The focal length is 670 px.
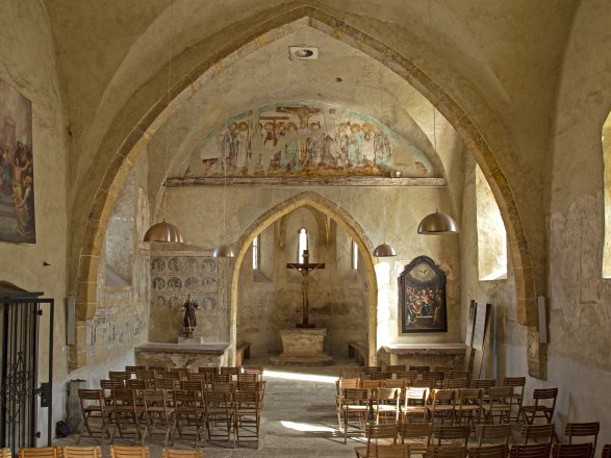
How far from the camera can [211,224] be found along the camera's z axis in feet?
55.6

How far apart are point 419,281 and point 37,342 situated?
32.1ft

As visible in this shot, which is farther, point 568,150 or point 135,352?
point 135,352

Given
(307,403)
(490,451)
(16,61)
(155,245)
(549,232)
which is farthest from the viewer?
(155,245)

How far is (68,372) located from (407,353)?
25.9 ft

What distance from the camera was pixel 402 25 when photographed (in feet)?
36.9

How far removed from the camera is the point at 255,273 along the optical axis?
22.6 metres

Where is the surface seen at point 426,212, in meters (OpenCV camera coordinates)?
(3.02, -0.40, 16.69)

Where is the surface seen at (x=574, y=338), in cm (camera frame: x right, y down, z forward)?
(386, 158, 959)

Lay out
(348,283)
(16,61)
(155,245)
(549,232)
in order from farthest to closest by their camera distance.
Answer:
(348,283), (155,245), (549,232), (16,61)

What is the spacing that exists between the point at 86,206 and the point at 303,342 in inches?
424

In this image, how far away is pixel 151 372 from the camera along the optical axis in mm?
11759

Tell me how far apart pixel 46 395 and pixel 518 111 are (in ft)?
26.9

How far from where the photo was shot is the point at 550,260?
10587 millimetres

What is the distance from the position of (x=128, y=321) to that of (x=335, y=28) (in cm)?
777

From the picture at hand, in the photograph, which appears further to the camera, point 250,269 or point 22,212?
point 250,269

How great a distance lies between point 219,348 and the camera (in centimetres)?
1567

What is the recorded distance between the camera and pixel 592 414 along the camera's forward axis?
877 cm

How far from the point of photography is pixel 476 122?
11.1 metres

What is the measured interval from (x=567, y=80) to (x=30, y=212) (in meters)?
8.00

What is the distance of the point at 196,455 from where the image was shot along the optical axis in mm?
5459

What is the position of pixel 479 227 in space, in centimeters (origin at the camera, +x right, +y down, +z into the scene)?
(391, -4, 1501)
